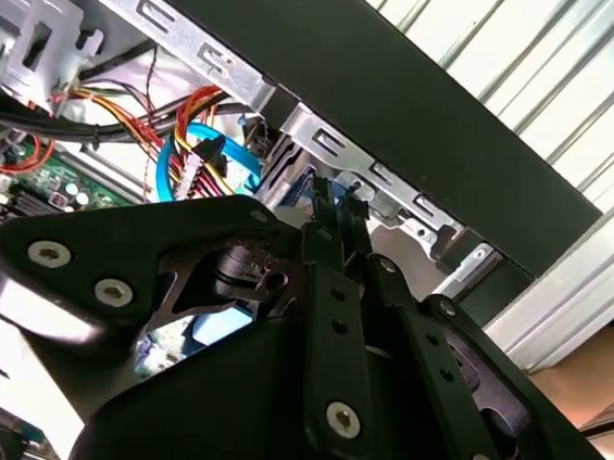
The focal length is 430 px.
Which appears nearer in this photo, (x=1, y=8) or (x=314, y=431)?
(x=314, y=431)

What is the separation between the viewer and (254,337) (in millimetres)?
83

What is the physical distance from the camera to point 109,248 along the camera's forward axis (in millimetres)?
78

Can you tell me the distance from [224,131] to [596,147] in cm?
29.0

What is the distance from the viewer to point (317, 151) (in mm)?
157

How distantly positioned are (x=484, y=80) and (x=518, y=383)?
0.884ft

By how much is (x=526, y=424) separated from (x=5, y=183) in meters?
0.351

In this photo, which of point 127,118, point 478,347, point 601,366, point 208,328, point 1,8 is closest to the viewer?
point 478,347

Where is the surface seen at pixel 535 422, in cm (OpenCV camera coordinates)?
(4.9, 4.1, 9.1)

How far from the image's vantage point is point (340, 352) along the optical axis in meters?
0.077

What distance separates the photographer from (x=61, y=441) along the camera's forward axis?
0.227ft

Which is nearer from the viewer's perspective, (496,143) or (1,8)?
(496,143)

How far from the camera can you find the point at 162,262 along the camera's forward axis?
86mm

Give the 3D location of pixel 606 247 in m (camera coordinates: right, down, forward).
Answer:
(0.264, 0.016, 0.377)

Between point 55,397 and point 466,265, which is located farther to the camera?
point 466,265

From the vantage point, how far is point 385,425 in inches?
2.96

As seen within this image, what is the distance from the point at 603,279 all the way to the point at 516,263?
286 mm

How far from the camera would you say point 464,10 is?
294mm

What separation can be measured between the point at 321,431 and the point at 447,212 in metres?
0.123

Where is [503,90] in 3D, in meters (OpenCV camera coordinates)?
(0.145, -0.103, 0.319)

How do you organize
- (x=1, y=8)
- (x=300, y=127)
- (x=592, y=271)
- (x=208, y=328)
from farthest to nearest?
(x=592, y=271) → (x=1, y=8) → (x=208, y=328) → (x=300, y=127)

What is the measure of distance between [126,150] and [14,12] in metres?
0.105

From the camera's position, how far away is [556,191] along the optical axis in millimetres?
163
